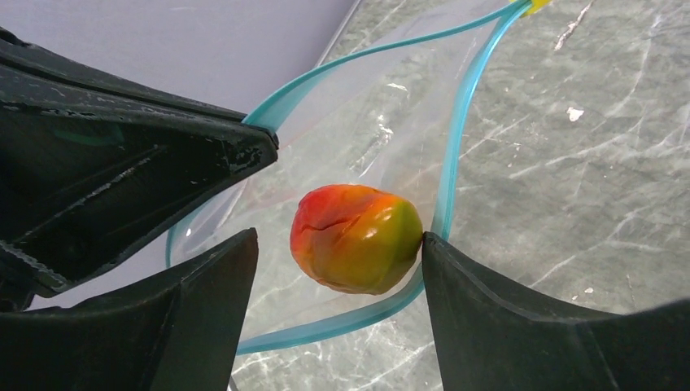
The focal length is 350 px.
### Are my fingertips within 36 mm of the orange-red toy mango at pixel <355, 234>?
Yep

